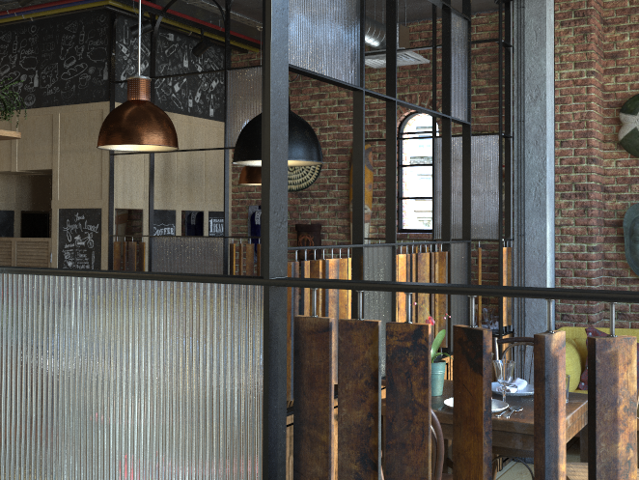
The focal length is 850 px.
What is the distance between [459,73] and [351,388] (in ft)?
12.4

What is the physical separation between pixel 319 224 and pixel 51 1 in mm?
3078

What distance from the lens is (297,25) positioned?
10.3 ft

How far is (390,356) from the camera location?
1164 millimetres

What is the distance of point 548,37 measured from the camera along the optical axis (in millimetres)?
5492

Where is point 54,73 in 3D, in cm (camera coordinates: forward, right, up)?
(719, -229, 143)

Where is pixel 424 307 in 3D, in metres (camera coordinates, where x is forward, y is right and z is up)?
(4.27, 0.52, -0.33)

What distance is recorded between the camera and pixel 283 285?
1.23 meters

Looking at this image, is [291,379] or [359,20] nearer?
[291,379]

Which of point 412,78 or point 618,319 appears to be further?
point 412,78

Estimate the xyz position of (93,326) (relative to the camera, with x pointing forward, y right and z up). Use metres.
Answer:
(1.42, -0.38, -0.15)

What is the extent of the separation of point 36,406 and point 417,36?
6.49m

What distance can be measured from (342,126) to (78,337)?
6.56 metres

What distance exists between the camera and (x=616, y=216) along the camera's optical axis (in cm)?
673

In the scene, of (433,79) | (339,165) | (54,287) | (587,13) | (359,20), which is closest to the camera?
(54,287)

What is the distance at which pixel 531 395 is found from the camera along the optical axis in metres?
4.02

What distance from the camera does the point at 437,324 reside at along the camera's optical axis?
4.42 meters

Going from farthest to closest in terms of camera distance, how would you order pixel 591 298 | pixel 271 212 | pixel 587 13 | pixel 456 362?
pixel 587 13 > pixel 271 212 > pixel 456 362 > pixel 591 298

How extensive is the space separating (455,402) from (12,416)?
0.83m

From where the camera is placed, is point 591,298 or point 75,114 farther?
point 75,114

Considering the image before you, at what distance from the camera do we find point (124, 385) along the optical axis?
1.39 m

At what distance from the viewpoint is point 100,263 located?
6.94 meters

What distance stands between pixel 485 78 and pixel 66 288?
621cm
